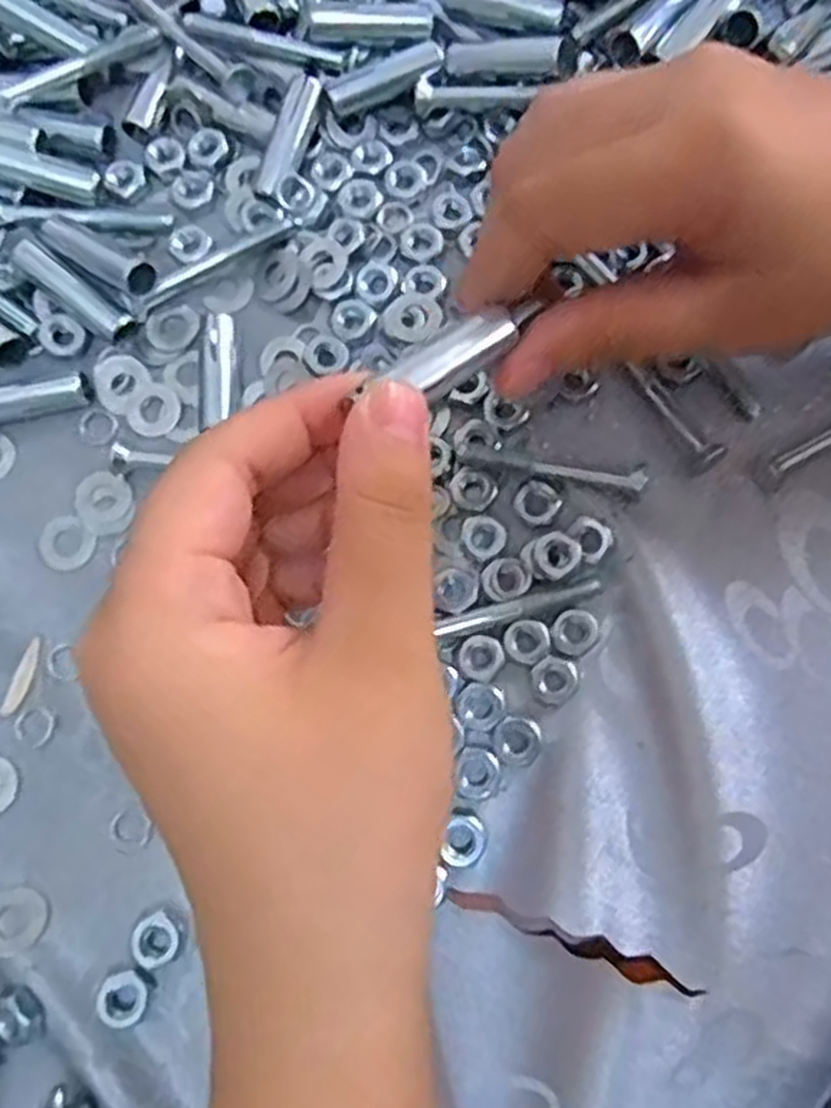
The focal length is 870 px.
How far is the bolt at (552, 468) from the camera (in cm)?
25.4
